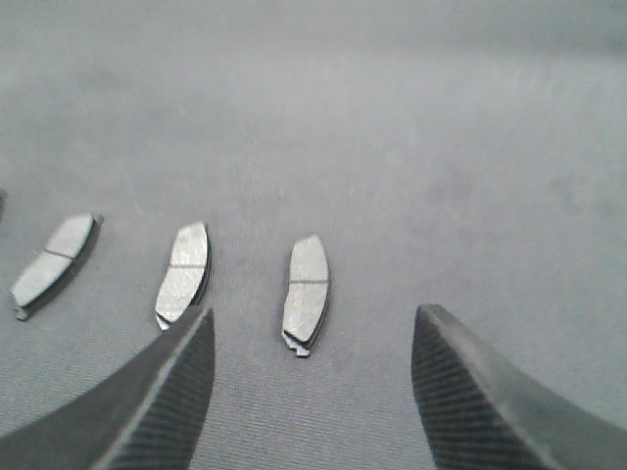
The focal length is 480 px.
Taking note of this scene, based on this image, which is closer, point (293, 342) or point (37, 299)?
point (293, 342)

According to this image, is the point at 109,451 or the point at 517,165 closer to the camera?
the point at 109,451

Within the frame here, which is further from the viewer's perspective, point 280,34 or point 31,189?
point 280,34

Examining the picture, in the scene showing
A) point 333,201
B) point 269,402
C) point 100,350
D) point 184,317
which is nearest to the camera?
point 184,317

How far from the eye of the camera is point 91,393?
8.3cm

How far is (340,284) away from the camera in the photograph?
1.370 feet

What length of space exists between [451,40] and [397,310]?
0.407 m

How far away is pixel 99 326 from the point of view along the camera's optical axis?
0.406 m

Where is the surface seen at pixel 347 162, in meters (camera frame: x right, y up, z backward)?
(0.035, 0.060, -0.510)

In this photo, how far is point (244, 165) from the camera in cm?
51.3

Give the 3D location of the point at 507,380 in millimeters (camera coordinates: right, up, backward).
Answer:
(34, -29, -86)

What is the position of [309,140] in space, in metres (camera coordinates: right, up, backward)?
(-0.005, 0.086, -0.533)

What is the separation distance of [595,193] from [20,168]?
0.587 m

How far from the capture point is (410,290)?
1.350 feet

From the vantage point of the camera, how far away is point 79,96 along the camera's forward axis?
60.0cm

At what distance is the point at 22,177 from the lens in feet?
1.697

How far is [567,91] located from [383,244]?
31.0 cm

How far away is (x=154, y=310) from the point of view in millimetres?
413

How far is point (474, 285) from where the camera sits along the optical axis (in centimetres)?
41.2

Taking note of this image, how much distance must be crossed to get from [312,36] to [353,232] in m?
0.336

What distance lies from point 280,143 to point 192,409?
447 mm

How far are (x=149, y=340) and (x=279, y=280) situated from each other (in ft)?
0.382

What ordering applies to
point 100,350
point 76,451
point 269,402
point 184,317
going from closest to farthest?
point 76,451 < point 184,317 < point 269,402 < point 100,350
